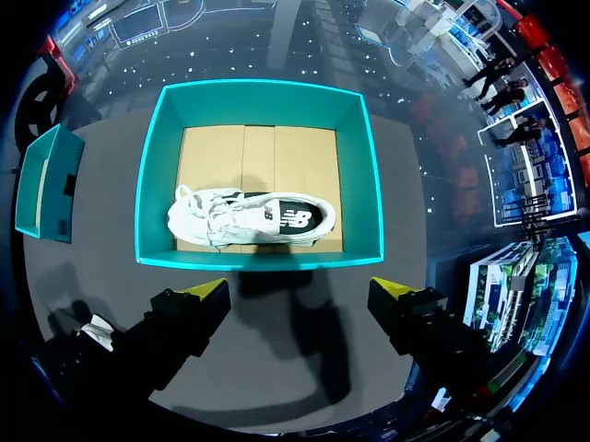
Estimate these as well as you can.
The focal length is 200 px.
If the teal shoebox @ column 152, row 184 got shoved toward the white shoe @ column 250, row 219, would it move to the right from the camera's view? yes
If the arm adds an item to the left end of the row formed by the teal shoebox @ column 152, row 184 and the white shoe @ column 250, row 219, which one does it go next to, the white shoe @ column 250, row 219 or the teal shoebox @ column 152, row 184? the teal shoebox
